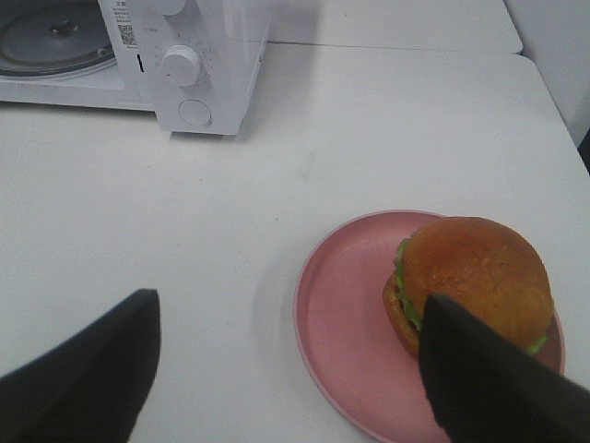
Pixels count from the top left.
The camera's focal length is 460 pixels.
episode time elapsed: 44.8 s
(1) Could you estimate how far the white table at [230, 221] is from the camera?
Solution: roughly 458 mm
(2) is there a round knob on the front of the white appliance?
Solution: Yes, there is a round knob on its front panel.
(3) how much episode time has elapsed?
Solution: 44.8 s
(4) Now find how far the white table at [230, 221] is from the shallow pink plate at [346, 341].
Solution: roughly 168 mm
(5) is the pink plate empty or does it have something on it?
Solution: The pink plate has a burger on it.
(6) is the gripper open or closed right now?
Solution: open
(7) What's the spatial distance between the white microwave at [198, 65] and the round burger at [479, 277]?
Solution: roughly 324 mm
